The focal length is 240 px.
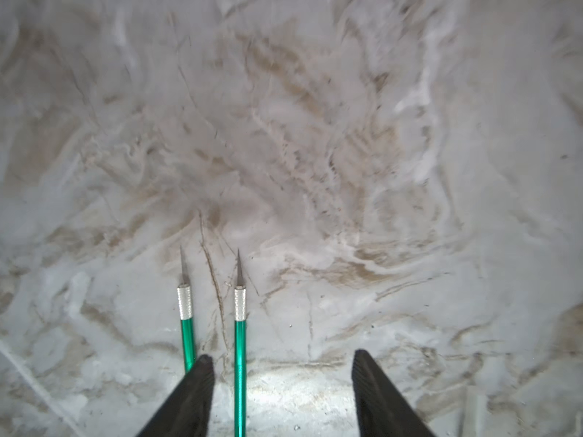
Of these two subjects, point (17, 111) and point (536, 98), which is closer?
point (17, 111)

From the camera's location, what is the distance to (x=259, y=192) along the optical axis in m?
0.165

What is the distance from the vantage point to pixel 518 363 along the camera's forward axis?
18.1 centimetres

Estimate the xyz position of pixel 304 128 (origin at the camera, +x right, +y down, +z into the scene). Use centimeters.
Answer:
(0.8, -5.6, 16.7)

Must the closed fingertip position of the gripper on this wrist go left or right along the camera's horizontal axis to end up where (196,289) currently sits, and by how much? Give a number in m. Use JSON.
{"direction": "left", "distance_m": 0.060}

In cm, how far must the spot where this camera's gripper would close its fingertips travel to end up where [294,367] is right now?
8.7

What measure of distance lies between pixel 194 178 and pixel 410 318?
0.173 m

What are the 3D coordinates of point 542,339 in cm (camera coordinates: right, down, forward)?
(17.9, 8.1, 18.2)

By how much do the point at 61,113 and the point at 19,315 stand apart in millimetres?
130

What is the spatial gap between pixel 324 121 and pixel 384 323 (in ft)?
0.447

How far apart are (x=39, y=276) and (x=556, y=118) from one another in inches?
14.38

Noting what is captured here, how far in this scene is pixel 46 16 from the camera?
0.504 feet

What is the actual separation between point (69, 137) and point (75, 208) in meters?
0.043

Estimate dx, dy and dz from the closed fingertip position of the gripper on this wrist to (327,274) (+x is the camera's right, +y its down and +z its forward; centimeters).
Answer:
(2.9, -1.7, 7.6)

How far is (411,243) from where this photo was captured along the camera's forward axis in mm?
174

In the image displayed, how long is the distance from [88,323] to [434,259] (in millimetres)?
240

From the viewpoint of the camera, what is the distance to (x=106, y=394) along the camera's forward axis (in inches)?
6.24

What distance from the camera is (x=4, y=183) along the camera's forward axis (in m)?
0.152

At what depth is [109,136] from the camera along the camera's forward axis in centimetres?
15.7

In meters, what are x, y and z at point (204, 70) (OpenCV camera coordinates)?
(-0.058, -0.091, 0.162)

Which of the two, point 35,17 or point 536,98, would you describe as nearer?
point 35,17

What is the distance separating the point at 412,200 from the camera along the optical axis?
174 mm

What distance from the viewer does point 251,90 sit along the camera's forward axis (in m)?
0.164

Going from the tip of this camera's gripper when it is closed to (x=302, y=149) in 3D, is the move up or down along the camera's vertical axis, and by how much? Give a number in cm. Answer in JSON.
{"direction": "up", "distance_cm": 9.7}
